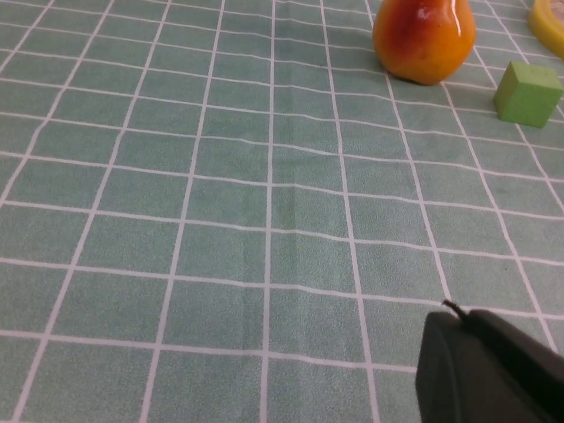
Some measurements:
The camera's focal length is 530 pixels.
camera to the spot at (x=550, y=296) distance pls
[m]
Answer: I'd estimate 0.296 m.
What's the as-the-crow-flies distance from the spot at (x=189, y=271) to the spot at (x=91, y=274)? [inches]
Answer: Straight line: 1.9 in.
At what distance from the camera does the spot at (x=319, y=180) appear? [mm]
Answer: That's 335 mm.
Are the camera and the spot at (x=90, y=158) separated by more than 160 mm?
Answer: yep
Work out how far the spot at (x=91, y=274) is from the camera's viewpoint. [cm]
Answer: About 25.7 cm from the camera.
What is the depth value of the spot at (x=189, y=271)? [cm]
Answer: 26.6 cm or so.
